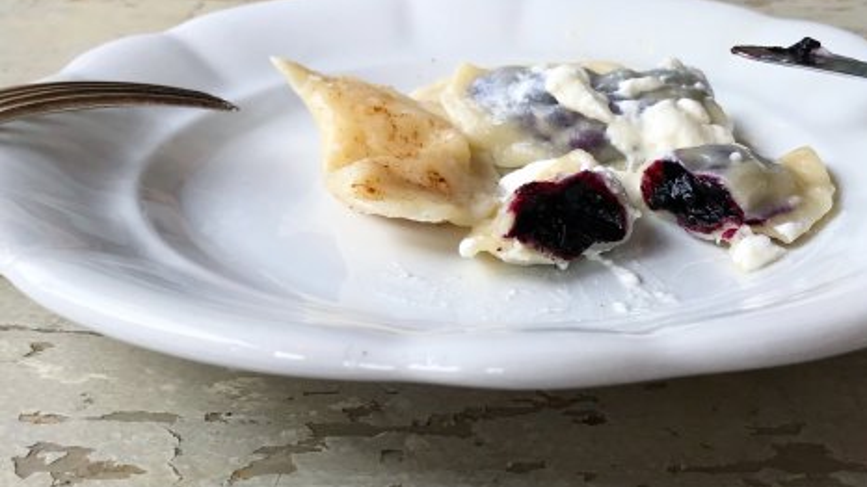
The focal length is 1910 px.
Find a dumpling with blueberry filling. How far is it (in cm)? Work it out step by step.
Pixel: (741, 197)
Endpoints: (640, 184), (830, 207)
Apparent size = √((830 − 640)² + (207 − 184)²) = 191 px
Actual size ≈ 6.3 cm
Depth = focal length × actual size / apparent size = 1910 × 6.3 / 191 = 63.0 cm
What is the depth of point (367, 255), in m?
0.62
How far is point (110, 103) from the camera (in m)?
0.66
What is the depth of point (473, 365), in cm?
54.4
